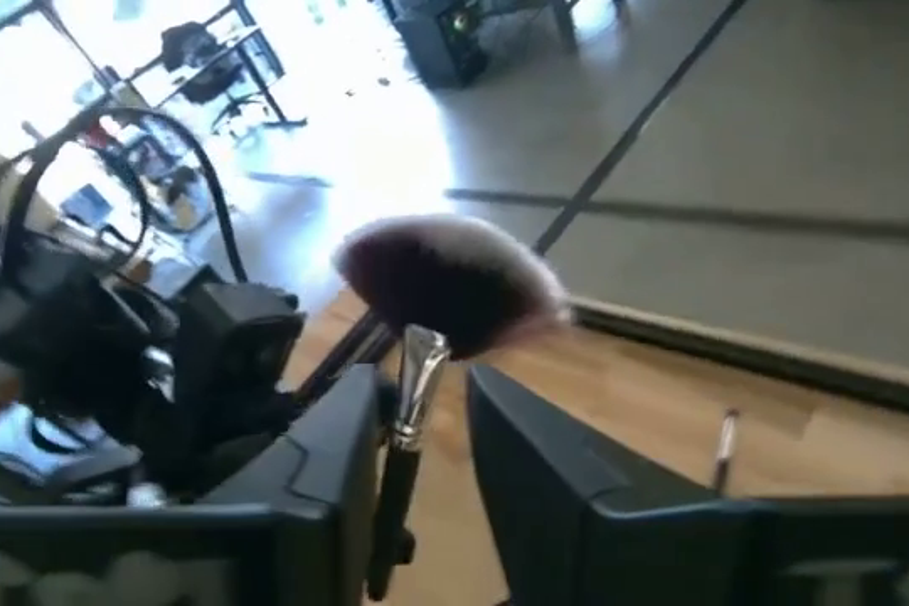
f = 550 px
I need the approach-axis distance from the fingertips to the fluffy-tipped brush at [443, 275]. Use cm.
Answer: 6.1cm
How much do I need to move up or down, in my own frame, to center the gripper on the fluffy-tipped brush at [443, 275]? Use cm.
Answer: 0.5cm up
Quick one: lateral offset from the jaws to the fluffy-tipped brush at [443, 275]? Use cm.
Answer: 0.9cm to the right
